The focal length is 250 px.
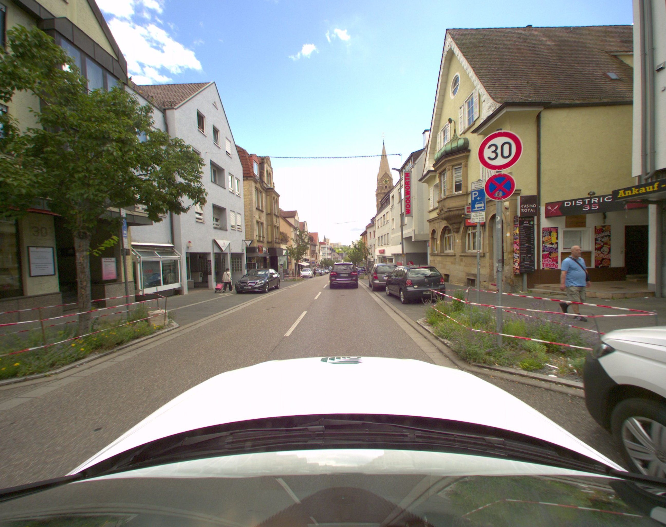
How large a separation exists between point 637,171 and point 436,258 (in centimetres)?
1079

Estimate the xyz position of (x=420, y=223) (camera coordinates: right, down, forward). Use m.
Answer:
(7.31, -3.39, 22.05)

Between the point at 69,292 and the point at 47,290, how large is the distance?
183 cm

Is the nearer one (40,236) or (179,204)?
(179,204)

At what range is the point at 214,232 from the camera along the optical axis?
17577 millimetres

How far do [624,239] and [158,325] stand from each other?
16877mm

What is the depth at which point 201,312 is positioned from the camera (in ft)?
29.1

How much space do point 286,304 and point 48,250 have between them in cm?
757

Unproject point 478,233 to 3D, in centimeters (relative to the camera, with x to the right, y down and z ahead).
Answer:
(780, -155, 1385)

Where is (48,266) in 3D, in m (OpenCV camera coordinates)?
(-8.93, 0.14, 7.70)

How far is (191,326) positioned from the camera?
274 inches

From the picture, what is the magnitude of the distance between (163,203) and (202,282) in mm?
18586

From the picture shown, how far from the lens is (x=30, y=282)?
7.28 metres

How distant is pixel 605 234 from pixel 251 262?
24903 millimetres

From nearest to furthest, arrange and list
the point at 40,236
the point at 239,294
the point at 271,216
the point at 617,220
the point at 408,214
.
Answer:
the point at 40,236 → the point at 617,220 → the point at 239,294 → the point at 408,214 → the point at 271,216

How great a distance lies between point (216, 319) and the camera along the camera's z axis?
7.89 metres

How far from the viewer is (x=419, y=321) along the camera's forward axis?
6.43 meters

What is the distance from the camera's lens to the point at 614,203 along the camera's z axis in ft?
28.1

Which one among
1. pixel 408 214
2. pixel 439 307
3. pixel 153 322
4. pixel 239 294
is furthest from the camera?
pixel 408 214

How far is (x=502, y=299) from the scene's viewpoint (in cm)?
893

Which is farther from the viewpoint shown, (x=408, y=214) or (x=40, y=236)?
(x=408, y=214)

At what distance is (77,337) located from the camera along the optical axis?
4698 millimetres
